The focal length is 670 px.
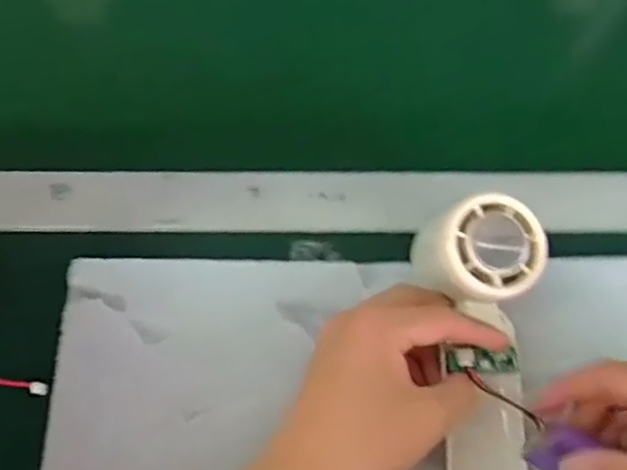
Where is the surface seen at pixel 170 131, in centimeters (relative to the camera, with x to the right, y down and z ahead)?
(-14.4, -10.3, 66.5)

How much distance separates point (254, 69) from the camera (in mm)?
645

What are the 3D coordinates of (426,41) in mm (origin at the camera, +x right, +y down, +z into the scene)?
(92, -160, 558)

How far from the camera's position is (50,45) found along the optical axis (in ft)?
2.045

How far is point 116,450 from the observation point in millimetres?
355

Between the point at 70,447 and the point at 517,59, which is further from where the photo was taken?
the point at 517,59

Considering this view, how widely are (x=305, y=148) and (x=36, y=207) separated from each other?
0.956ft

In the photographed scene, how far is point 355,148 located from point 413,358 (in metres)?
0.294

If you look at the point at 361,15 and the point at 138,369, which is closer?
the point at 138,369

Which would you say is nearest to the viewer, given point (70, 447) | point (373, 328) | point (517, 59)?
point (373, 328)

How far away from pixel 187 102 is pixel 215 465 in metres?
0.404

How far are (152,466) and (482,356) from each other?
0.186m

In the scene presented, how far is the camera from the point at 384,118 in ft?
1.968

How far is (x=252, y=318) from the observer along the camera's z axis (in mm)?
379

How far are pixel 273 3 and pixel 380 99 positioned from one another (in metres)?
0.140

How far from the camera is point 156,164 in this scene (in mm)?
669

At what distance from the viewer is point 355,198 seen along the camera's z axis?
42.2 centimetres

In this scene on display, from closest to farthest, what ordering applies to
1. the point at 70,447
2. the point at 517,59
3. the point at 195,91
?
the point at 70,447 → the point at 517,59 → the point at 195,91

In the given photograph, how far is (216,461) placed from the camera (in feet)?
1.168

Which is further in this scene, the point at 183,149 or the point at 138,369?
the point at 183,149

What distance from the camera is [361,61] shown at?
601 mm

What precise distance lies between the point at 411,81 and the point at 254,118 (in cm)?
16.3

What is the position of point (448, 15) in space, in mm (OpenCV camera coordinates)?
(107, -175, 539)
